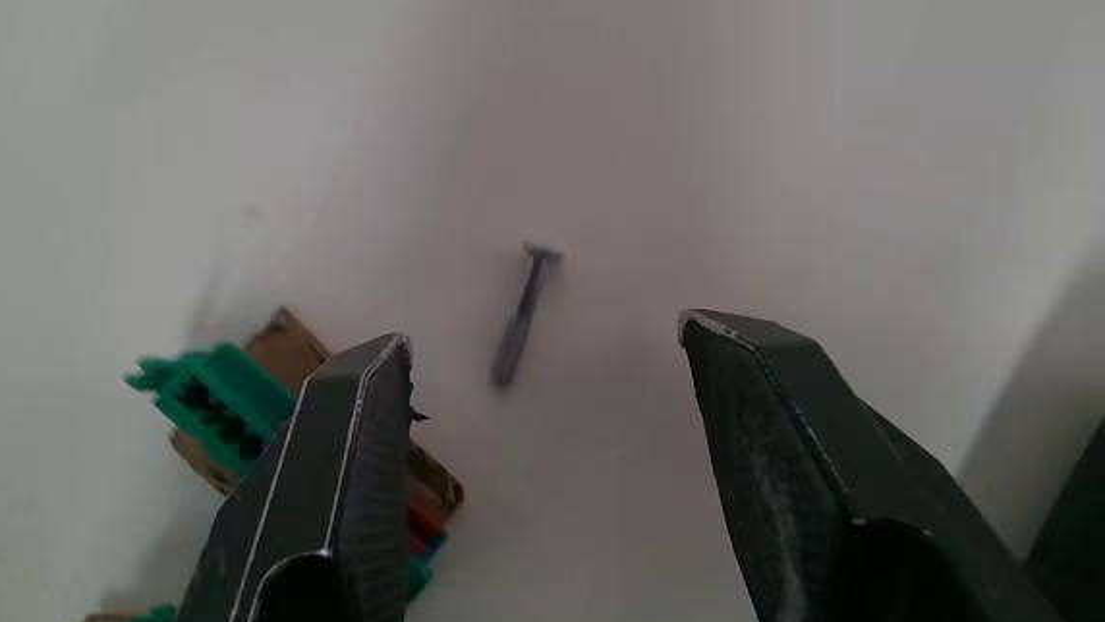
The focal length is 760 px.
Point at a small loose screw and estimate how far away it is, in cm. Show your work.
Pixel: (526, 311)
Opposite edges: (491, 381), (545, 247)
Apparent span = √((545 - 491)² + (381 - 247)²) = 144 px
Real span ≈ 2.0 cm
Depth = focal length · real span / apparent span = 760 · 2.0 / 144 = 10.6 cm
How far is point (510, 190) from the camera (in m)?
0.108
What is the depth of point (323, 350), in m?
0.109
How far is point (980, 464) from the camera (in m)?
0.096
